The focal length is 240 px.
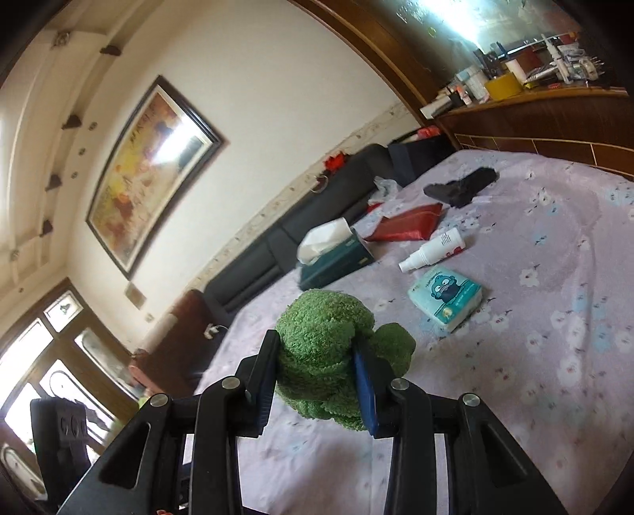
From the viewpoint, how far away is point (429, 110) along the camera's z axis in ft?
2.604

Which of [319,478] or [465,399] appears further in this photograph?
[319,478]

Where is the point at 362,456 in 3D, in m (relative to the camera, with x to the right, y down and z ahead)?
(0.042, 0.156, 0.162)

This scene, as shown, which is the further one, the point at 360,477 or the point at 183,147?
the point at 183,147

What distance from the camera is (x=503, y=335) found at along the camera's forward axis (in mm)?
154

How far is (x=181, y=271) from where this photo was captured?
209.6 centimetres

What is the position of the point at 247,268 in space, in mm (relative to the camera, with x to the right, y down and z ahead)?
(-471, -39, 1720)

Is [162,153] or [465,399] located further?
[162,153]

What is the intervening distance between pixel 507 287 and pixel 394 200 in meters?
0.464

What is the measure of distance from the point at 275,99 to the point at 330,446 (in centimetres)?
182.4

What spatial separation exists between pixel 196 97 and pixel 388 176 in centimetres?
155.8

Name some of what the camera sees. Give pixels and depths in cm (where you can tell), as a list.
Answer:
- bedspread [555, 357]
- tissue packet [446, 297]: 21.5 cm
- towel [325, 349]: 10.0 cm
- spray bottle [432, 252]: 28.8 cm

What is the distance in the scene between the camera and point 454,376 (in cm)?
16.5

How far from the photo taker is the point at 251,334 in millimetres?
575

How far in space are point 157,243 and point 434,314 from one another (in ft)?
7.888

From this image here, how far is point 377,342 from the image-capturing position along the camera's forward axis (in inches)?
4.65

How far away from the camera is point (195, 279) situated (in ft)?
6.915

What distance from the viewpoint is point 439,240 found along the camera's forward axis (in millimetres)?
283
